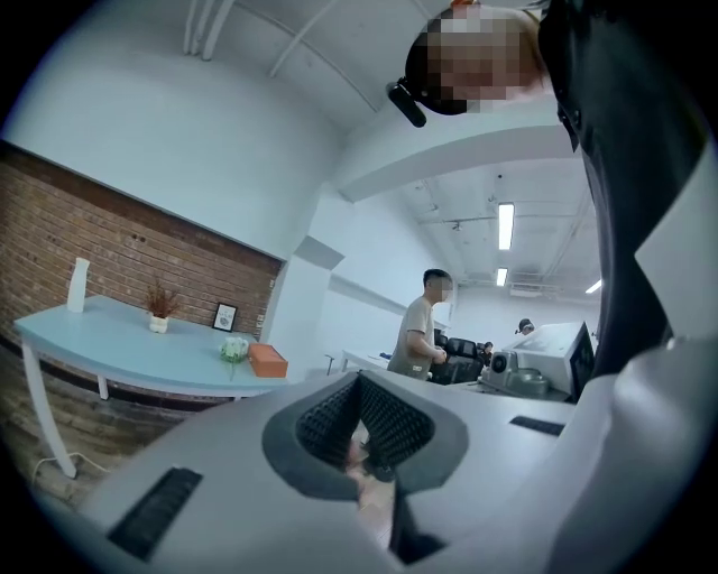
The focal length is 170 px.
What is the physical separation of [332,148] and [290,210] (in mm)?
924

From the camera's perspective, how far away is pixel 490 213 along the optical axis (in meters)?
2.279

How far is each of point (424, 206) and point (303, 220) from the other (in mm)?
2186

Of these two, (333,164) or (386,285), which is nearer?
(333,164)

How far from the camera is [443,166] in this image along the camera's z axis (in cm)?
86.7

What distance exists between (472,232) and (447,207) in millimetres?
1024

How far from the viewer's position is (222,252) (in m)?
1.050

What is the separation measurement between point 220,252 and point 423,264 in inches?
127.83

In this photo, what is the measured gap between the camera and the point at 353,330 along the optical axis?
7.070 feet

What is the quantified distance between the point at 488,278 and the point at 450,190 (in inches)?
151.41

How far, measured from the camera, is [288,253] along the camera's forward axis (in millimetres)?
1319

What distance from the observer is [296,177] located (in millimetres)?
1274

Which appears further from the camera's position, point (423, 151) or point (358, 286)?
point (358, 286)

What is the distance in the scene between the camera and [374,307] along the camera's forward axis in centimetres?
242.2

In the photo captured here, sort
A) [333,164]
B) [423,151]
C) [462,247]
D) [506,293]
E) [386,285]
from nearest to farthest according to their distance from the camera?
[423,151] → [333,164] → [386,285] → [462,247] → [506,293]

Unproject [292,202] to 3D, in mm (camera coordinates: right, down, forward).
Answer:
(-560, -744, 1285)

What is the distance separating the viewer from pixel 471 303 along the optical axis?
5.127 metres

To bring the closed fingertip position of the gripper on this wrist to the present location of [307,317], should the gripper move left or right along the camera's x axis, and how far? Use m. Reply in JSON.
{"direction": "left", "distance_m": 0.445}

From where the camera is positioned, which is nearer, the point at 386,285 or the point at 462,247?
the point at 386,285

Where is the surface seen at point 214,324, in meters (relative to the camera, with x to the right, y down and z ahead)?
(-1.048, 0.257, 1.001)

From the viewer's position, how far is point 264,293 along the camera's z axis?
132.3 cm

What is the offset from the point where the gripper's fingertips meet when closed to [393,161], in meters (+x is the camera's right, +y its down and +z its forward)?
(0.227, -0.912, 0.849)

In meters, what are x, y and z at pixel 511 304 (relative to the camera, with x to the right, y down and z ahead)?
(4.917, 0.477, 4.315)

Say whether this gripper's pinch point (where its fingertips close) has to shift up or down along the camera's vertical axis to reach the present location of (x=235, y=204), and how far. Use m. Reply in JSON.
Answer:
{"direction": "up", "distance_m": 0.661}

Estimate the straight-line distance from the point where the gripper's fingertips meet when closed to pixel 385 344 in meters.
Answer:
2.800

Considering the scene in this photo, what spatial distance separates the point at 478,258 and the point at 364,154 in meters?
4.137

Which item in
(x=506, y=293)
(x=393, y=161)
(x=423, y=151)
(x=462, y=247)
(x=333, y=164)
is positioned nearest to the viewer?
(x=423, y=151)
